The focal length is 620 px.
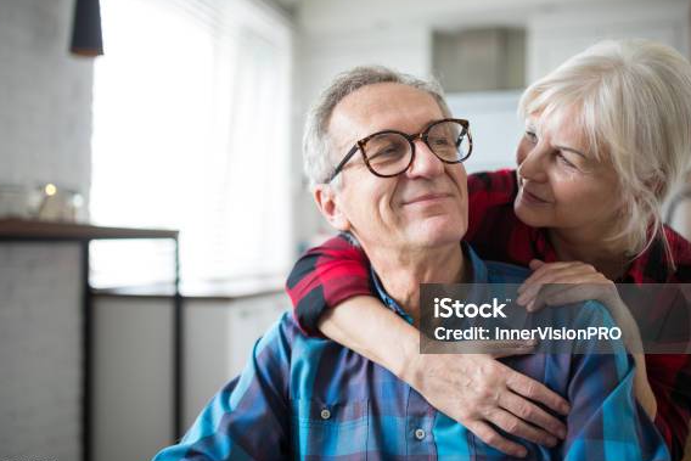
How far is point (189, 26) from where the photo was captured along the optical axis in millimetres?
3042

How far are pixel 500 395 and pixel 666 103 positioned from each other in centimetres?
45

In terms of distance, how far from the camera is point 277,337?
103 cm

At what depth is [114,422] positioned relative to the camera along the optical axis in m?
2.30

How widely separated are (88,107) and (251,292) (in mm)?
972

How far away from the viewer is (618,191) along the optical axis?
0.89 metres

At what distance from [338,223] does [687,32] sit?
3385 mm

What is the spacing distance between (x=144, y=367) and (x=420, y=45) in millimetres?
2661

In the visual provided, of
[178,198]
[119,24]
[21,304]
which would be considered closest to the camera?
[21,304]

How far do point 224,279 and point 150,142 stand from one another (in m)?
0.92

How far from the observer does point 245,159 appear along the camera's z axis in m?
3.66

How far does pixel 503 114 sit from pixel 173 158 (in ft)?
6.12

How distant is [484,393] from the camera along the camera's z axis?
0.76 metres

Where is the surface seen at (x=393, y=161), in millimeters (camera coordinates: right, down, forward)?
(71, -102, 913)

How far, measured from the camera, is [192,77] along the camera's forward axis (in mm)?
3073

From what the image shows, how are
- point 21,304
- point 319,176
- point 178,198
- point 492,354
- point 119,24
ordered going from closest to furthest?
point 492,354
point 319,176
point 21,304
point 119,24
point 178,198

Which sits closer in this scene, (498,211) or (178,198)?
(498,211)

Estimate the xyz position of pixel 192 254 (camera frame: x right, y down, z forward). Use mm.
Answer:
(-784, 125, 3184)

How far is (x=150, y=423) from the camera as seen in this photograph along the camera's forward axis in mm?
2288

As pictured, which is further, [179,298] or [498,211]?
[179,298]

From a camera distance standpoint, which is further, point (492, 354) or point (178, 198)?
point (178, 198)

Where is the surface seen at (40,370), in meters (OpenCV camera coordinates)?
(-1.03, 0.48, 2.11)

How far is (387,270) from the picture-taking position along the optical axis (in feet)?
3.29
